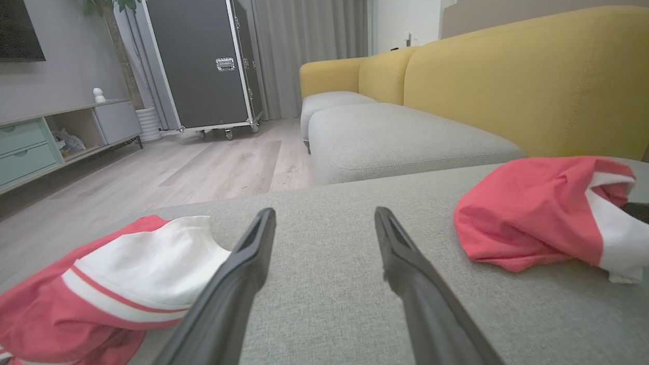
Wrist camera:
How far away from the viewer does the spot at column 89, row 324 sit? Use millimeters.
about 157 mm
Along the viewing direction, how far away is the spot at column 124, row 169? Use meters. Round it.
about 1.98 m
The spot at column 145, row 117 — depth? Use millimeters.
about 2711 mm
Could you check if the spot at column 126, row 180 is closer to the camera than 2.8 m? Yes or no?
yes
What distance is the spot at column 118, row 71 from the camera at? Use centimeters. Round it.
about 281 cm
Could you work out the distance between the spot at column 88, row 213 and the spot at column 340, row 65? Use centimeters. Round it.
about 242 cm
